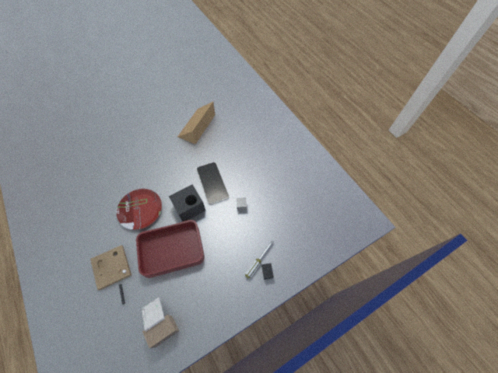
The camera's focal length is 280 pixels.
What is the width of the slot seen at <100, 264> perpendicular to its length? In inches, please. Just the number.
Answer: 0.5
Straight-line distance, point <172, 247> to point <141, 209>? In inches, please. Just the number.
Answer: 6.4
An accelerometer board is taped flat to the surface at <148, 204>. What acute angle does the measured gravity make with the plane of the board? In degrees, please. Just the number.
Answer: 90
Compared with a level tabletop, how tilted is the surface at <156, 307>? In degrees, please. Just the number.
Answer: 41
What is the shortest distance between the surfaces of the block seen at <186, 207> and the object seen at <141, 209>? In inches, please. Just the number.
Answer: 1.2
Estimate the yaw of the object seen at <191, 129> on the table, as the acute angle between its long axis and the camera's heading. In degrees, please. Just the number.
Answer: 23
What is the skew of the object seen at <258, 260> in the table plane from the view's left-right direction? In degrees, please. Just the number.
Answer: 53
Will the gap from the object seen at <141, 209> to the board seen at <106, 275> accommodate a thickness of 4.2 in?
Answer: no
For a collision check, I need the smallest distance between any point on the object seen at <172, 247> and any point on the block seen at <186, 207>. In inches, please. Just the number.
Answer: 0.4
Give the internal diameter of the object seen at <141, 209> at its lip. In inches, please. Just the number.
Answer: 5.1
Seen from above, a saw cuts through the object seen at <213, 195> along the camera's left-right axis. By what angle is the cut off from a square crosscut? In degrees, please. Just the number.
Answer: 22
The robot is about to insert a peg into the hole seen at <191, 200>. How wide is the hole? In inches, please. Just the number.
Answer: 1.4
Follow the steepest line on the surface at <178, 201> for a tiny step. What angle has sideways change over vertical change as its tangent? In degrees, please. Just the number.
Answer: 90
